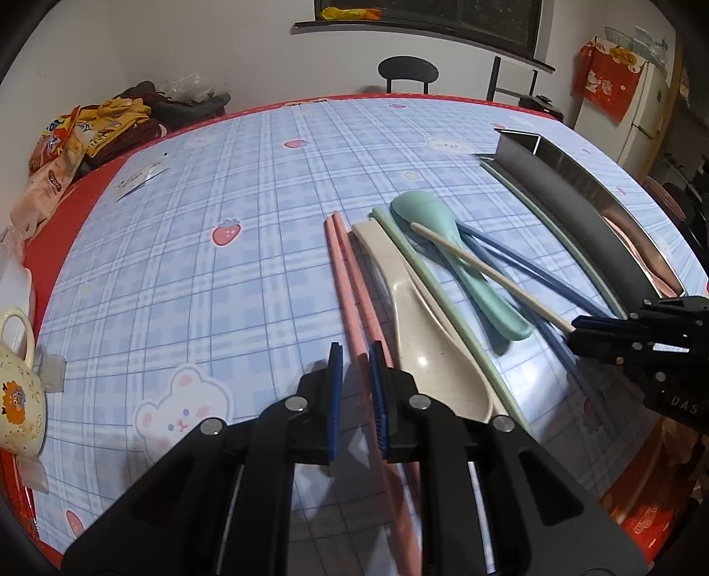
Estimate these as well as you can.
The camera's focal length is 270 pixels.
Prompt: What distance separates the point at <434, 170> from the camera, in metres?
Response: 0.252 m

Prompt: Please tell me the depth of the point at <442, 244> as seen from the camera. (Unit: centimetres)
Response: 17.1 cm

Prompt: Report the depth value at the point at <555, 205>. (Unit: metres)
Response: 0.213 m

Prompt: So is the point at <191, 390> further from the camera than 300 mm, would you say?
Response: no

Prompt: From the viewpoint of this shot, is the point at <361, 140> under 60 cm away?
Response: yes

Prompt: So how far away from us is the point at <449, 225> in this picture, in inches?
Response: 7.1 in

